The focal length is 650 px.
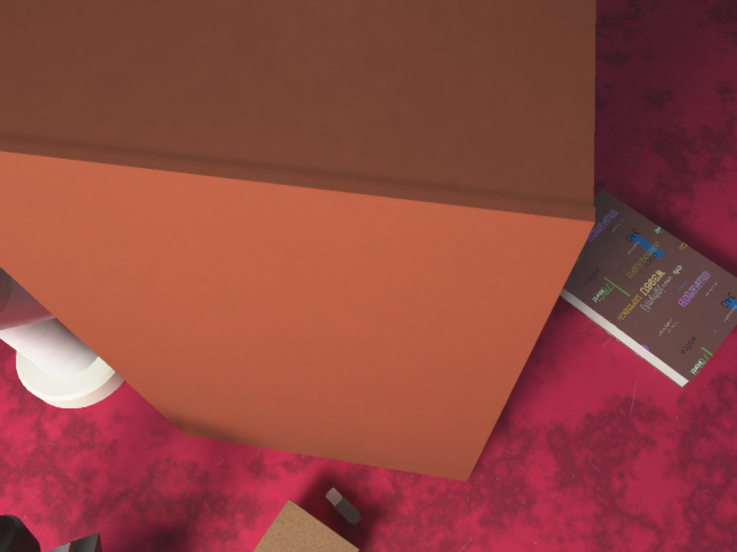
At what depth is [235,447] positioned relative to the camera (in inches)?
26.96

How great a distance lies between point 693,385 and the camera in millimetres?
699

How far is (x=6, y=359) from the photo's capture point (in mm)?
742

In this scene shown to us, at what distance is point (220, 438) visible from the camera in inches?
26.78

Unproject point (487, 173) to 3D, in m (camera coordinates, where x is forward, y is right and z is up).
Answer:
(0.250, 0.046, 0.039)

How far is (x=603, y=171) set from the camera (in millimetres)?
836

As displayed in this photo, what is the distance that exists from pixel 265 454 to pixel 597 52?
0.716 metres

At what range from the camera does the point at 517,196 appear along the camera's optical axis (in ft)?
0.802

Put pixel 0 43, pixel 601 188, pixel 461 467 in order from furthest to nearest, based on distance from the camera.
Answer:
pixel 601 188
pixel 461 467
pixel 0 43

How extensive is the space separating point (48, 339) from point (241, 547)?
0.274 m

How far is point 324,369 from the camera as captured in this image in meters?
0.432

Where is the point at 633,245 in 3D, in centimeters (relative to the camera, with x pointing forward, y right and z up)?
(75.7, 30.8, 3.5)

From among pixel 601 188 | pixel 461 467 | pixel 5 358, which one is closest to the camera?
pixel 461 467

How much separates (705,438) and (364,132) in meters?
0.584

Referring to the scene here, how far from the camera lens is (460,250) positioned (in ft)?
0.886

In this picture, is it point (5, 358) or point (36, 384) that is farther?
point (5, 358)

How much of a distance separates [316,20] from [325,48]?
0.062 ft

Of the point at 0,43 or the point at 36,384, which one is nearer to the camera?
the point at 0,43

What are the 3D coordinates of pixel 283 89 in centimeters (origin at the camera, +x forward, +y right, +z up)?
(27.4, -3.6, 7.9)

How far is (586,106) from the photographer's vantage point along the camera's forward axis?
0.264 m

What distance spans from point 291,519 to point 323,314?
331mm

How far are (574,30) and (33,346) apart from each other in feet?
1.823
